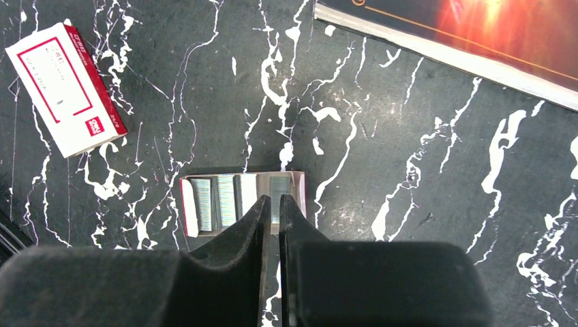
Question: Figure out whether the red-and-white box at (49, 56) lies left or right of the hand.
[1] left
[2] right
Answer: [1] left

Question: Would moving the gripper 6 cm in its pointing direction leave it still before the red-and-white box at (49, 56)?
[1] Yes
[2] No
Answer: [1] Yes

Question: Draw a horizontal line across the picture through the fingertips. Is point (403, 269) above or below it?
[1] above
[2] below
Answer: [2] below

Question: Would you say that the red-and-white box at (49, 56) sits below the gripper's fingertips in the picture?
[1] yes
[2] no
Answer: [2] no

